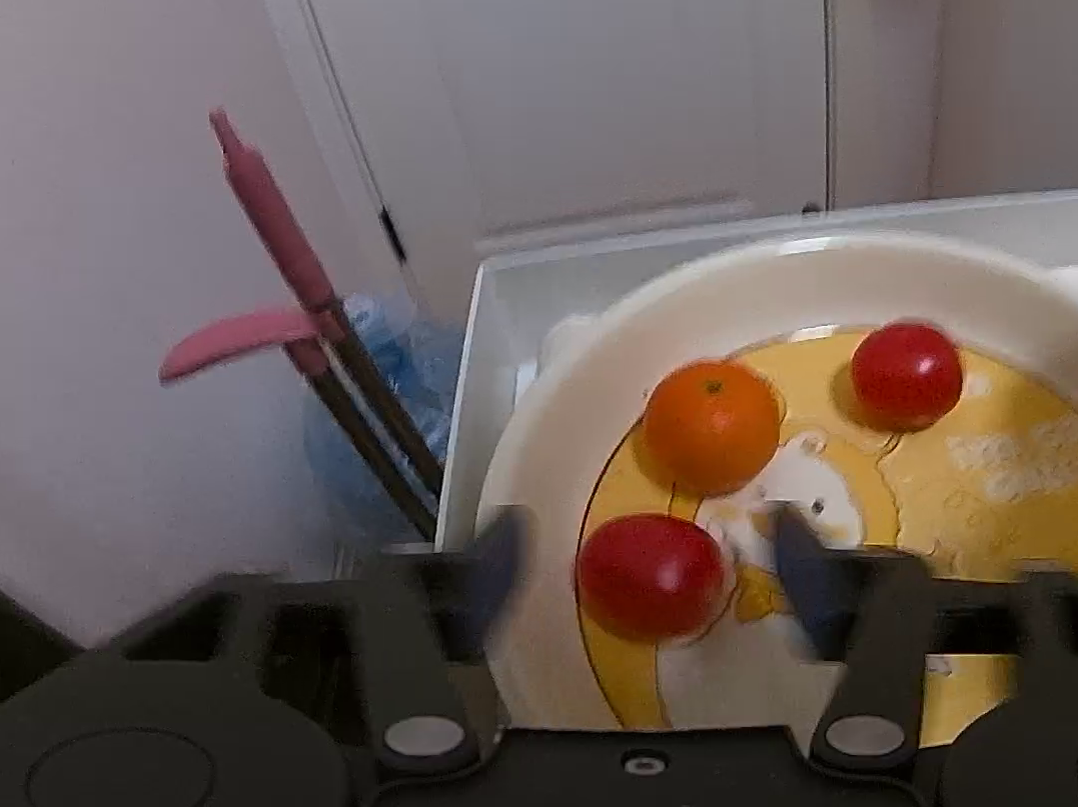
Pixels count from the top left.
The real-world width of the orange at pixel (708, 415) is close to 4 centimeters.
Measured from the camera, the white plate is 23 centimeters away.
A string stretched from the white plate at pixel (742, 297) to the orange at pixel (708, 415) would measure 6 centimeters.
